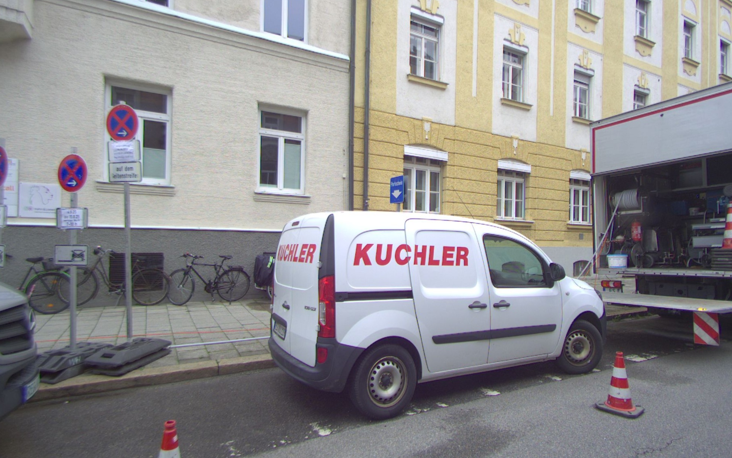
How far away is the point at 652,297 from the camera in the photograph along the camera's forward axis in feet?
18.7

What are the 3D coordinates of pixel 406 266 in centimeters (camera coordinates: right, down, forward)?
(37, 33, 361)

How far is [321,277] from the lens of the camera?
3230mm

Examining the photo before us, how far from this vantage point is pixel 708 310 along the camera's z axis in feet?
16.8

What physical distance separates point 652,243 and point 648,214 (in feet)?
3.01

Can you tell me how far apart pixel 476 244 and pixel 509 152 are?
10.1 metres

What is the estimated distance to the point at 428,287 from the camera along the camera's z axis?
368 centimetres

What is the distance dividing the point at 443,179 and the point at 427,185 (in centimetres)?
62

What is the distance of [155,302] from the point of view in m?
8.02

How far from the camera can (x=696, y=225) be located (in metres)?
7.02

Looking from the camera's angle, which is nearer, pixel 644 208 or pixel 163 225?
pixel 163 225

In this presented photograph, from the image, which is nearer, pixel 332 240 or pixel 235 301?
pixel 332 240

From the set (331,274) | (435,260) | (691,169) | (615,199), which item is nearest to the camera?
(331,274)

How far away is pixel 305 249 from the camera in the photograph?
3.50 m

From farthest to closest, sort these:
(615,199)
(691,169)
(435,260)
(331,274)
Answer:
(691,169) → (615,199) → (435,260) → (331,274)

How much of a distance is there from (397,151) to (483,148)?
3.22 meters

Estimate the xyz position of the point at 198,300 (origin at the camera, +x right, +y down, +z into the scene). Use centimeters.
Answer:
(-350, 143, 833)

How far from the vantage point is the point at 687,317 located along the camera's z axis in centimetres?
520

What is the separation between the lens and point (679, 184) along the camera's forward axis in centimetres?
841

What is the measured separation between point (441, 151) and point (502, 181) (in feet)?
11.6

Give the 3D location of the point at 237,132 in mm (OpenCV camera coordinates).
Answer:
(-2903, -2081, 9031)

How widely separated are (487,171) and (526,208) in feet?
7.23

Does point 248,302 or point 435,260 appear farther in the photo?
point 248,302
